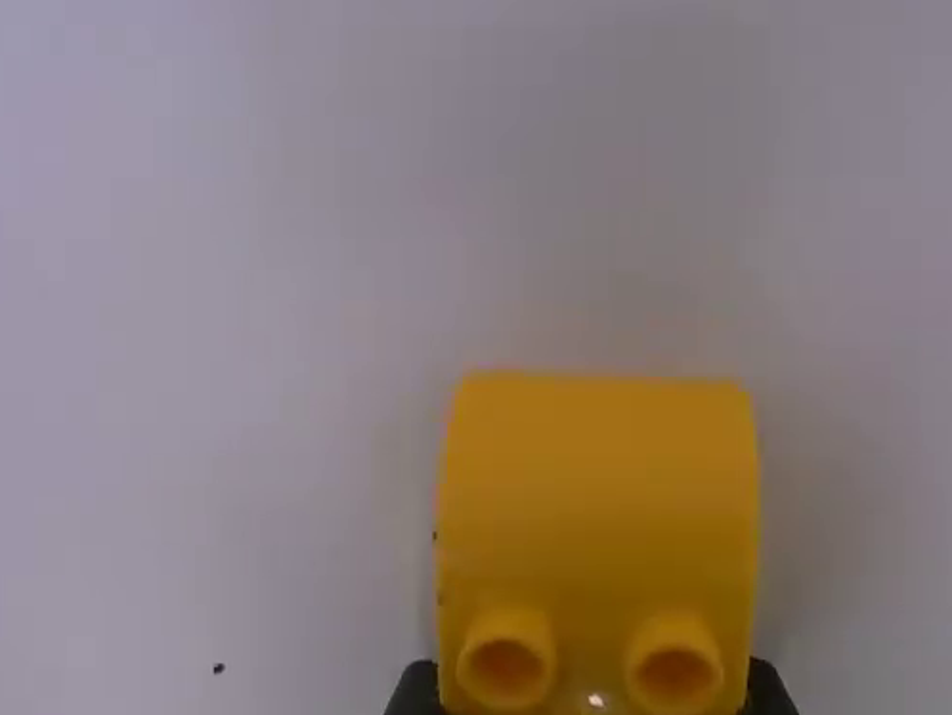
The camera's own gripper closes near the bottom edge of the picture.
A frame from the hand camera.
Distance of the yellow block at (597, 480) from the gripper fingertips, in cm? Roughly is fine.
4
